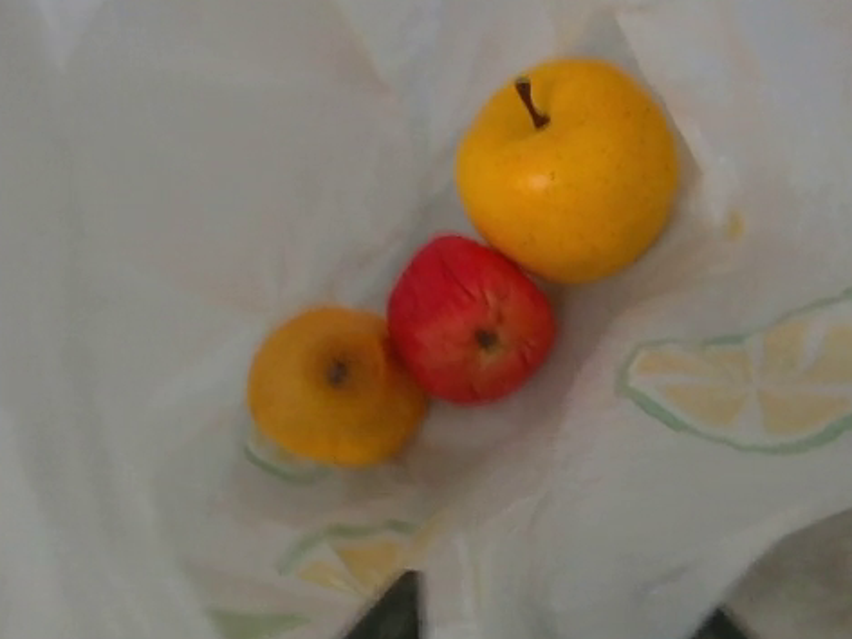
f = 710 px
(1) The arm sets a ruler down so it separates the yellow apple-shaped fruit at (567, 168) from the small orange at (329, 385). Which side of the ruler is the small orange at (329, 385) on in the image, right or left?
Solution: left
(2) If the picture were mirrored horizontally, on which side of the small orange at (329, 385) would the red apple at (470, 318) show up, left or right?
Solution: left
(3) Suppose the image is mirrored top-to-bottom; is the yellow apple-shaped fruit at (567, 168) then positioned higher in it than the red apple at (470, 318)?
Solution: no
